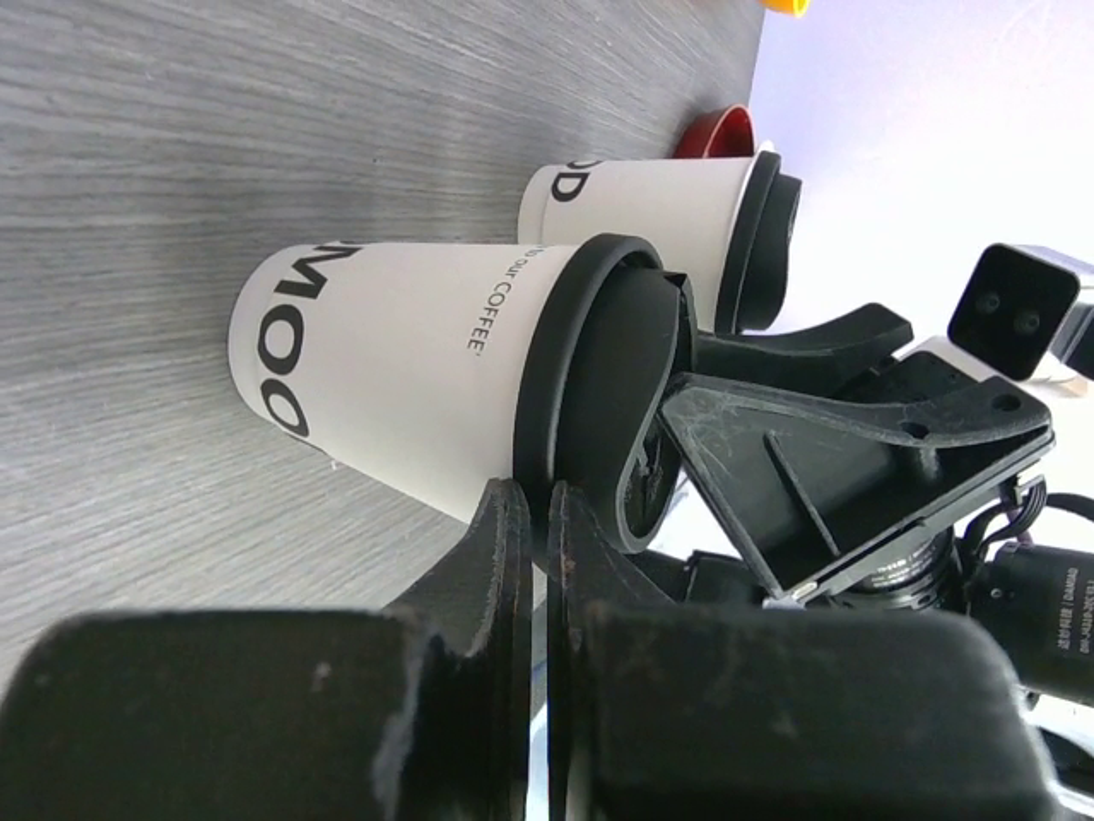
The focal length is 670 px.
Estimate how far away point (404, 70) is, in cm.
23.7
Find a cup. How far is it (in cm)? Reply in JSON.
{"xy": [715, 218], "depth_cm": 28.3}
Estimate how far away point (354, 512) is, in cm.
27.0
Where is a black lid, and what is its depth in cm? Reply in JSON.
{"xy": [758, 255], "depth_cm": 28.4}
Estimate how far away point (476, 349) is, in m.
0.152
